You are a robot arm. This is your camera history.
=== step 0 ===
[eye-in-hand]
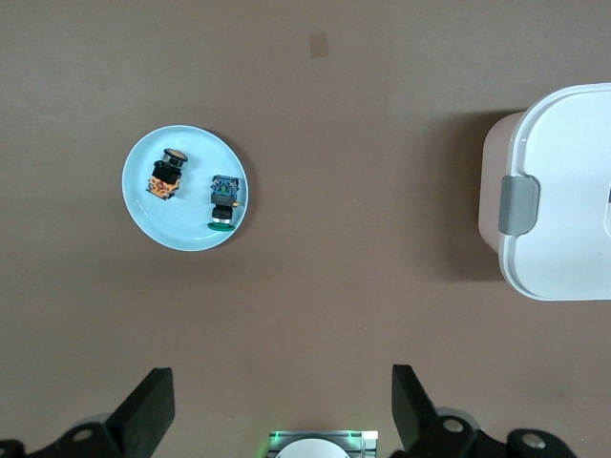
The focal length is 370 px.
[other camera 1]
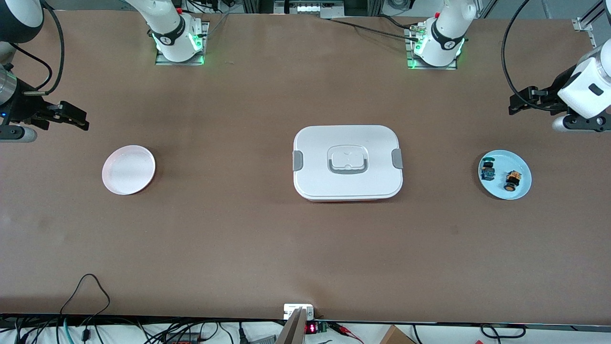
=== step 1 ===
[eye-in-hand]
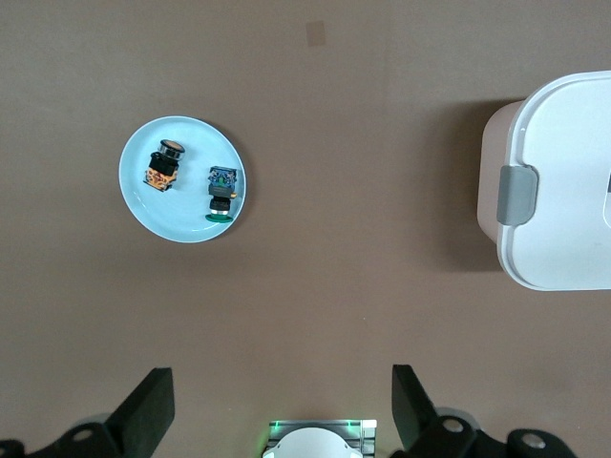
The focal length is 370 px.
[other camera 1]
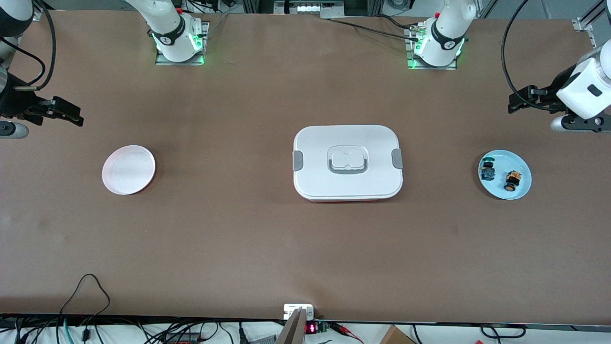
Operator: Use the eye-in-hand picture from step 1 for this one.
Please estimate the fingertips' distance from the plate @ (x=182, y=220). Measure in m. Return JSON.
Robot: {"result_m": 0.448}
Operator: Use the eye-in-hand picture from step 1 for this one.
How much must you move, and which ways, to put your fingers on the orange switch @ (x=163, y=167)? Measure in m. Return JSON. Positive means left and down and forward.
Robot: {"left_m": 0.192, "down_m": -0.123, "forward_m": 0.362}
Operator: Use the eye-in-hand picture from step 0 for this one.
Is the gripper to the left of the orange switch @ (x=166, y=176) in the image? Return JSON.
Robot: {"result": false}
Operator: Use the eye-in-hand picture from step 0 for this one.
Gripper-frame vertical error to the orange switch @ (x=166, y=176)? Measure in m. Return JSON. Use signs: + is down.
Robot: {"down_m": -0.111}
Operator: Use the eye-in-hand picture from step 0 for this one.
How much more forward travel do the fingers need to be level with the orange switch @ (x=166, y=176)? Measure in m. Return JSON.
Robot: {"result_m": 0.365}
